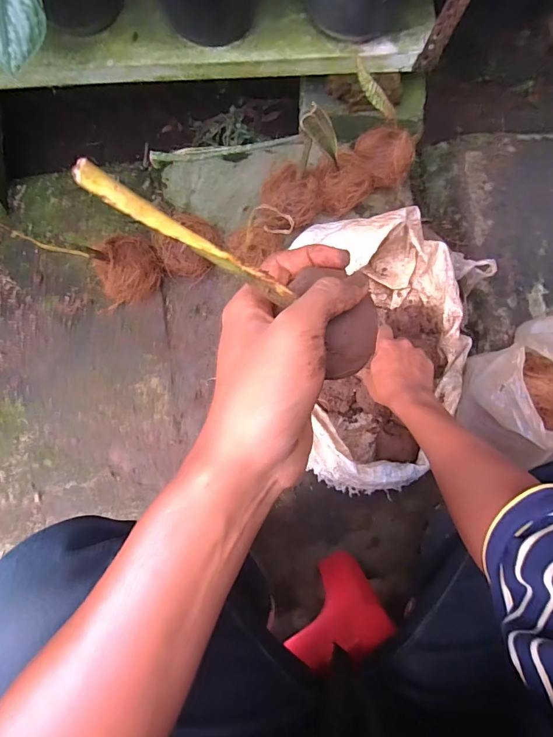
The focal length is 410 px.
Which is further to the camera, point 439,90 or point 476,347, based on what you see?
point 439,90

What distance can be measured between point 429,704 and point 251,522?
32.4cm

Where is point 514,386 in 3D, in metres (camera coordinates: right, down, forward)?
(0.274, 0.020, 0.468)

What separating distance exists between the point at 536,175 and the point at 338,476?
65.4 cm

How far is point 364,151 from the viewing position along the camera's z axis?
0.662 metres

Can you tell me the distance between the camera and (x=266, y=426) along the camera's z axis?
19.1 cm

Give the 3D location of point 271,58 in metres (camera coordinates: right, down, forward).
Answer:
(-0.007, -0.443, 0.580)

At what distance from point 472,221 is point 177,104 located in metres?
0.619

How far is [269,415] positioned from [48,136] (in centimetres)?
82.1

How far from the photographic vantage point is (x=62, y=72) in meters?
0.574

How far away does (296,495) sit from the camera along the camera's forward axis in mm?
709

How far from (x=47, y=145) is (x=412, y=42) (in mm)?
642

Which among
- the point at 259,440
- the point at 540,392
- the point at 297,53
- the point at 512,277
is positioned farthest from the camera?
the point at 512,277

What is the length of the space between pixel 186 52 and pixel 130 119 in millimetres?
284

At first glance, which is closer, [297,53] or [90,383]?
[297,53]

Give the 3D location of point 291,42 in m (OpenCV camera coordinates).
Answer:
(0.022, -0.461, 0.574)

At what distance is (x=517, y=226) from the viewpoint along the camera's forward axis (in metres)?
0.747

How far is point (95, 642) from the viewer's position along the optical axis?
201 millimetres

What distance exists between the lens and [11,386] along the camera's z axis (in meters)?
0.677

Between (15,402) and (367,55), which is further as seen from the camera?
(15,402)

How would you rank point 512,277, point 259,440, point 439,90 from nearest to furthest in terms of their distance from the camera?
point 259,440 → point 512,277 → point 439,90

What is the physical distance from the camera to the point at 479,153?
762 millimetres

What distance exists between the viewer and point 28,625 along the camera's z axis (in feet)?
0.846
